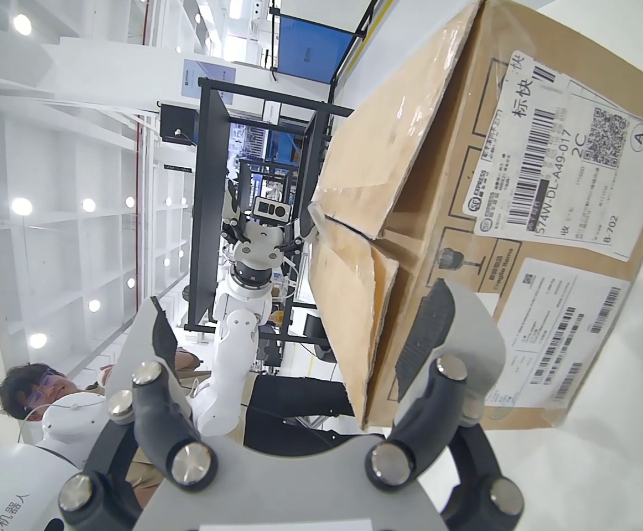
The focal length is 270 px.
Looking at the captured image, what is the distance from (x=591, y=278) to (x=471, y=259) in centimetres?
8.7

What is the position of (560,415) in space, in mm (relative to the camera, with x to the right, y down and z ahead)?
(180, 113, 197)

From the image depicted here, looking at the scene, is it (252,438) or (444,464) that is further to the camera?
(252,438)

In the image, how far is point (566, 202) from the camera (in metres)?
0.142

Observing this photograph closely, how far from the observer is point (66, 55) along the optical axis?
2597mm

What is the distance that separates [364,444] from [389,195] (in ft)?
0.396

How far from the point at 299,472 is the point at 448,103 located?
0.157m

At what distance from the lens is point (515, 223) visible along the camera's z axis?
142 millimetres

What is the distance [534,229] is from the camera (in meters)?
0.145

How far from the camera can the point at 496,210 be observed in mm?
138

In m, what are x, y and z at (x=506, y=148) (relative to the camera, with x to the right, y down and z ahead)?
(0.089, -0.056, 0.129)

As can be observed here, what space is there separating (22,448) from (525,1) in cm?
190.3

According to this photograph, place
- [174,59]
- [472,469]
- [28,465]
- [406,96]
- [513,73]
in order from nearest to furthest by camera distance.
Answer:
[472,469], [513,73], [406,96], [28,465], [174,59]

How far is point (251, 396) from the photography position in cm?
87.9

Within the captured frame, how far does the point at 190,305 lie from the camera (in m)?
0.825

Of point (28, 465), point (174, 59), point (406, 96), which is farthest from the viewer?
point (174, 59)

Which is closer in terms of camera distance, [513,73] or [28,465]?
[513,73]

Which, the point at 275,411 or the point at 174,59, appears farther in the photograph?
the point at 174,59

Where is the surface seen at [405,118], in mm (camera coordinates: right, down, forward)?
(48, -83, 151)

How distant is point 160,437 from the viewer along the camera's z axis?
0.059 meters

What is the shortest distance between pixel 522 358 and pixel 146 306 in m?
0.215

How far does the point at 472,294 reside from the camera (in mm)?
87

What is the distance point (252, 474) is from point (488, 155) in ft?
0.507
